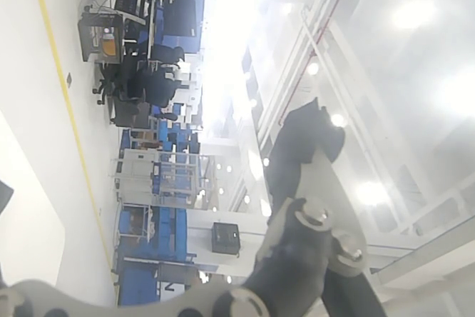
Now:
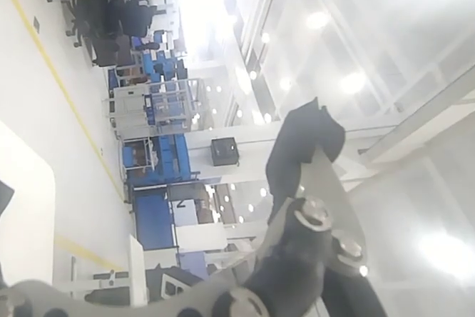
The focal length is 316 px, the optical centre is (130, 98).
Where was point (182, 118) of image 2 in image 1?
[187, 193]
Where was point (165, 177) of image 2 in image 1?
[159, 253]
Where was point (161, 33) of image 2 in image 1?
[181, 105]
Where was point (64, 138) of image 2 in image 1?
[70, 191]
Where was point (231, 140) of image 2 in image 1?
[234, 227]
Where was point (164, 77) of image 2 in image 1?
[176, 147]
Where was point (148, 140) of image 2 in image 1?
[149, 208]
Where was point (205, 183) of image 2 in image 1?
[200, 268]
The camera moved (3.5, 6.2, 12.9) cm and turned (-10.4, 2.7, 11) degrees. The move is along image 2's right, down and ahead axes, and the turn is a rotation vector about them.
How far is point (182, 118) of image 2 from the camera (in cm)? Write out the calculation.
Match in image 1: (187, 193)
Lens distortion: small
Without the rotation = (187, 193) rotated by (10.4, -2.7, -11) degrees = (181, 122)
Disparity in y = 122 - 118 = 4 px, too small to triangulate
Depth by eye ~ 671.8 cm
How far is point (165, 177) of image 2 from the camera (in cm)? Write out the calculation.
Match in image 1: (159, 253)
Lens distortion: small
Without the rotation = (159, 253) rotated by (10.4, -2.7, -11) degrees = (164, 181)
Disparity in y = 181 - 177 = 4 px, too small to triangulate
Depth by eye ~ 668.4 cm
